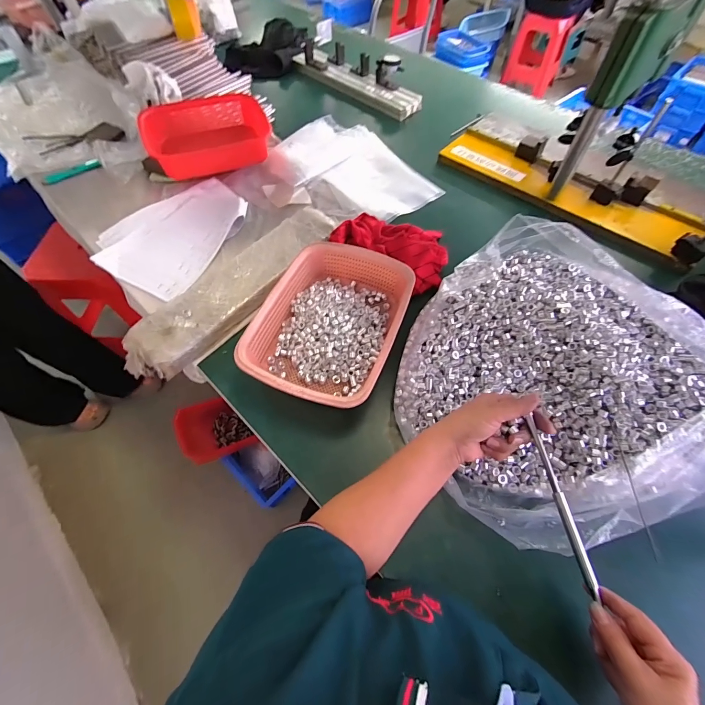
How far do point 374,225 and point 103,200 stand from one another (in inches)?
25.83

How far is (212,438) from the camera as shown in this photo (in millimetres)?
1089

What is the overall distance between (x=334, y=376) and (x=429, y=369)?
152mm

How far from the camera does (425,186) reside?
79.7 centimetres

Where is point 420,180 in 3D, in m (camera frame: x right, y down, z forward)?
(0.165, -0.418, 0.806)

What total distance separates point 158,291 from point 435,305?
0.538 meters

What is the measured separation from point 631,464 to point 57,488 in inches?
61.87

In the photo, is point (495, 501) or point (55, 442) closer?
point (495, 501)

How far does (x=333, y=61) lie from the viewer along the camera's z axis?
3.451 ft

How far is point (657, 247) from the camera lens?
67.4cm

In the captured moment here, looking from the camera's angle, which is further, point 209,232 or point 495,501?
point 209,232

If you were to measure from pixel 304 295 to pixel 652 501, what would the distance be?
1.888ft

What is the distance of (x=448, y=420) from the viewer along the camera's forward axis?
1.319ft

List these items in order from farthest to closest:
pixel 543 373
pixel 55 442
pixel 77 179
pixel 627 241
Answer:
pixel 55 442
pixel 77 179
pixel 627 241
pixel 543 373

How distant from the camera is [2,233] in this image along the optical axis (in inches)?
58.42

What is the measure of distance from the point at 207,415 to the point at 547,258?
3.415ft

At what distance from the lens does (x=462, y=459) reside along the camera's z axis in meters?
0.412

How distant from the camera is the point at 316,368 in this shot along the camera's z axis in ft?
1.802

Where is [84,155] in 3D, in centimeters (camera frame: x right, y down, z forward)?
(-68.2, -50.2, 84.5)

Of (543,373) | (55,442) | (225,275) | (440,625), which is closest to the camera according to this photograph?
(440,625)

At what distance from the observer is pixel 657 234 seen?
676mm

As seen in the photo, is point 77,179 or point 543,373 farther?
point 77,179

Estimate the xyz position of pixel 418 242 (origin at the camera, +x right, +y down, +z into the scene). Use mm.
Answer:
(126, -210, 637)
